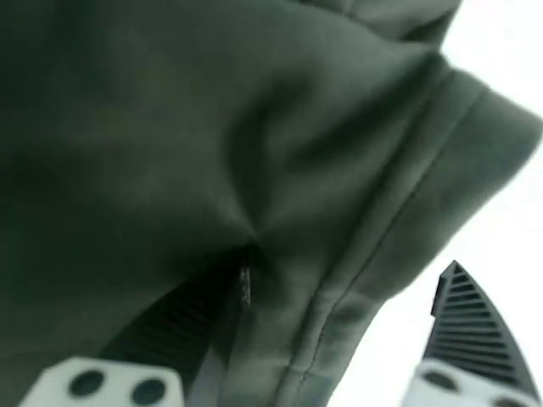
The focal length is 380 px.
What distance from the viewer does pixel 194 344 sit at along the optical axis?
8.7cm

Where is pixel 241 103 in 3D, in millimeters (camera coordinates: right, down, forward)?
(-11, -28, 107)

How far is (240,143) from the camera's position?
0.111 meters

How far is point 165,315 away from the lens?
0.315 feet

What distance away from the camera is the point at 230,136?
0.110 meters

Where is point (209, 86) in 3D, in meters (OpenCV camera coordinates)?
(-0.019, -0.032, 0.105)

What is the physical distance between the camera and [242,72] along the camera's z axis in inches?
4.04

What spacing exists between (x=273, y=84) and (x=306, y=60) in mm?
11

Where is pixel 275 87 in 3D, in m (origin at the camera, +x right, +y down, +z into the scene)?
(-0.001, -0.032, 0.104)

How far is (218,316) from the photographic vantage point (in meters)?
0.098

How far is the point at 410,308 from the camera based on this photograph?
138 millimetres

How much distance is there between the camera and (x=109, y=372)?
74 millimetres

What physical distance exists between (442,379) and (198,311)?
0.058 m

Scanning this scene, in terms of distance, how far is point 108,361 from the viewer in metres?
0.078

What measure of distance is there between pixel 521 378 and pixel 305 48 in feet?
0.294

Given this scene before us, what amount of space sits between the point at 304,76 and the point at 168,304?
70 mm

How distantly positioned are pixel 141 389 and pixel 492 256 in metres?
0.119
